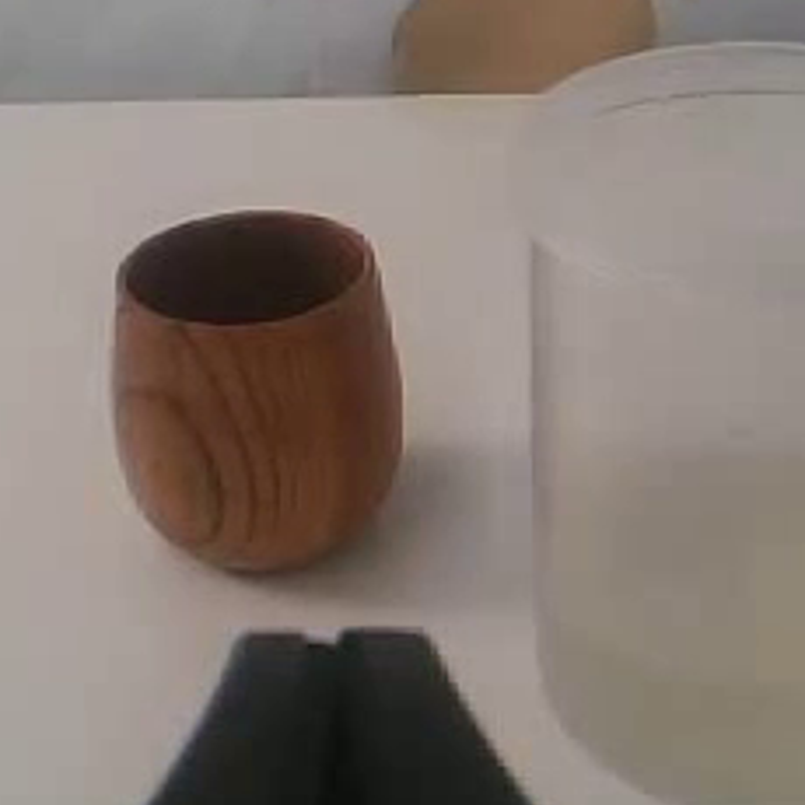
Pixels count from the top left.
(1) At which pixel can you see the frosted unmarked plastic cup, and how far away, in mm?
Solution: (754,432), 319 millimetres
